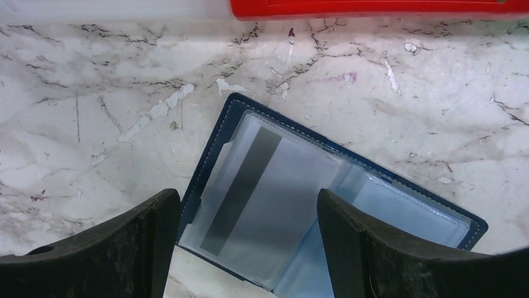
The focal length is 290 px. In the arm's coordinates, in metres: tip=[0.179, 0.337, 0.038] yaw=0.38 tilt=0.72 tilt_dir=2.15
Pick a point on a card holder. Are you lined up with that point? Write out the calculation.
Card holder: at (268, 164)
Spot straight below the gripper: (255, 184)
Offset right in the picture: about 0.008 m
Offset up in the picture: about 0.012 m
Picture right, in the arm's axes = (cos(yaw), sin(yaw)) = (cos(0.38), sin(0.38)) = (0.929, 0.371)
Picture up, in the arm's axes = (-sin(yaw), cos(yaw)) = (-0.371, 0.929)
Move = offset right * picture right + offset up * picture up = 0.008 * (0.929, 0.371) + 0.012 * (-0.371, 0.929) = (0.003, 0.014) m
New position = tip + move = (0.179, 0.337) + (0.003, 0.014) = (0.182, 0.351) m
Length of the move = sqrt(0.003^2 + 0.014^2) = 0.014 m
Lined up (within 0.02 m)? 0.014 < 0.02, so yes
